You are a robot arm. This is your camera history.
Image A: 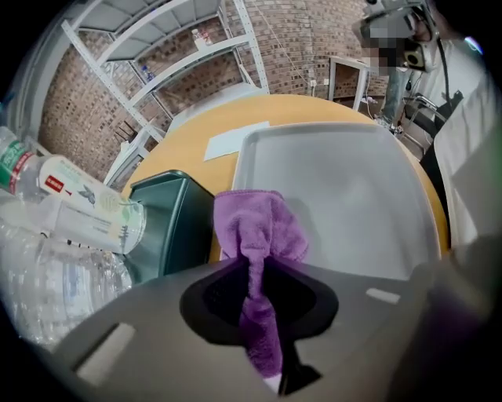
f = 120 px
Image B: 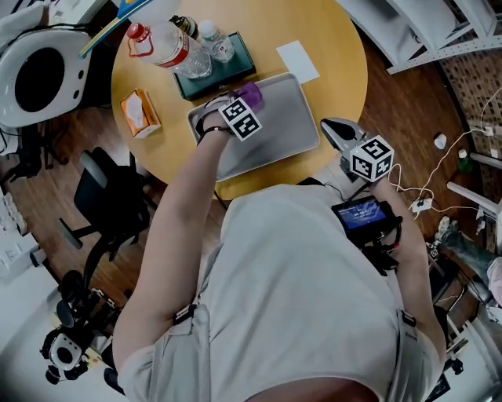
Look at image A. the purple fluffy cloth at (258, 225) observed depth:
4.1 in
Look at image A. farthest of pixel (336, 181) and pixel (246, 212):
pixel (336, 181)
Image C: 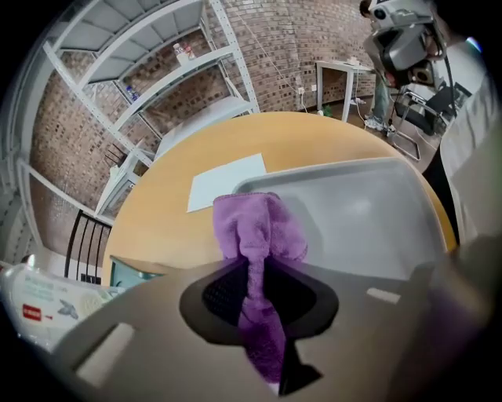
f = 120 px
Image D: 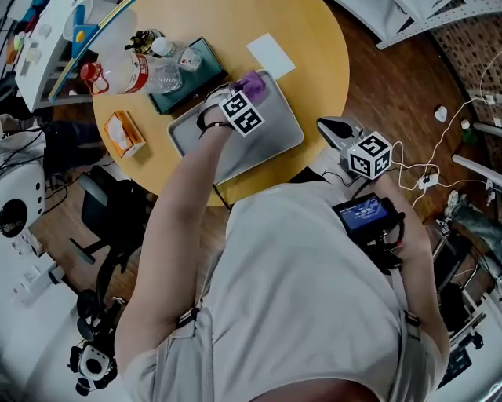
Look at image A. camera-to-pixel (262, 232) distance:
4.1 in
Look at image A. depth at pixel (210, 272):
2.6 in
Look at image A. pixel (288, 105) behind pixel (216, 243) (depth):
4.4 in
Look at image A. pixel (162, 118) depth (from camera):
41.2 in
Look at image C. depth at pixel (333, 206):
4.7 in
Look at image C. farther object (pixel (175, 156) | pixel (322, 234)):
pixel (175, 156)
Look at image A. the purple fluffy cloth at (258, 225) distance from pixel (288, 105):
12.9 in
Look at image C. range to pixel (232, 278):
2.9 in
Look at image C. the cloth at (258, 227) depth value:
4.1 in
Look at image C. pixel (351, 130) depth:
7.2 in
